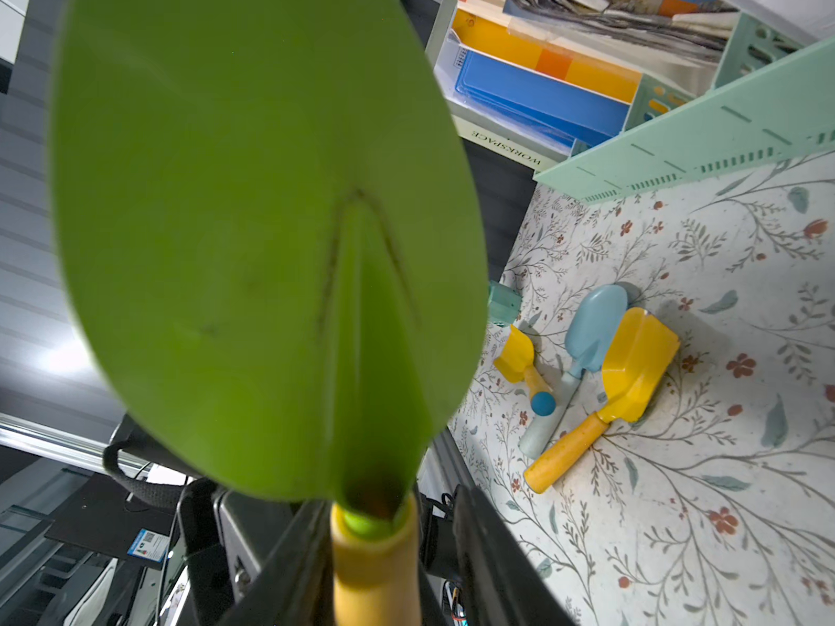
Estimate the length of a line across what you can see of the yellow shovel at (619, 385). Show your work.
True span ≈ 16.0 cm
Endpoints: (565, 472), (660, 322)
Span in the image = √((660 - 565)² + (472 - 322)²) = 178 px
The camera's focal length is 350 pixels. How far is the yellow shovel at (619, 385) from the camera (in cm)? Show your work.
Depth = focal length × true span / span in the image = 350 × 16.0 / 178 = 31.5 cm
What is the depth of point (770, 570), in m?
0.197
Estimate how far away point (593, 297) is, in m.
0.395
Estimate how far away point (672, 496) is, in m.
0.259
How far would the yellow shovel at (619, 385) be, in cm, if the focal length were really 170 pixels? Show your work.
Depth = focal length × true span / span in the image = 170 × 16.0 / 178 = 15.3 cm
